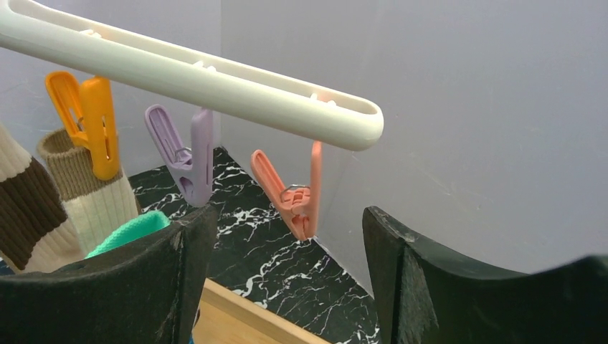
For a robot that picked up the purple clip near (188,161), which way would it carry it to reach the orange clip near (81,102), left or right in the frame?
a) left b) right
a)
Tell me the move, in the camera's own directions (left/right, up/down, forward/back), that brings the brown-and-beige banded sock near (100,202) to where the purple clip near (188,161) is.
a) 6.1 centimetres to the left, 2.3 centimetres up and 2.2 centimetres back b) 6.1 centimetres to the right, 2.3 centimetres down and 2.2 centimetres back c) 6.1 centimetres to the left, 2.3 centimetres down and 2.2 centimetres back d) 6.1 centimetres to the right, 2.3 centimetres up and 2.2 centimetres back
d)
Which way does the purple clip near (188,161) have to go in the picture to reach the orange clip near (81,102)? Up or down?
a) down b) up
b)
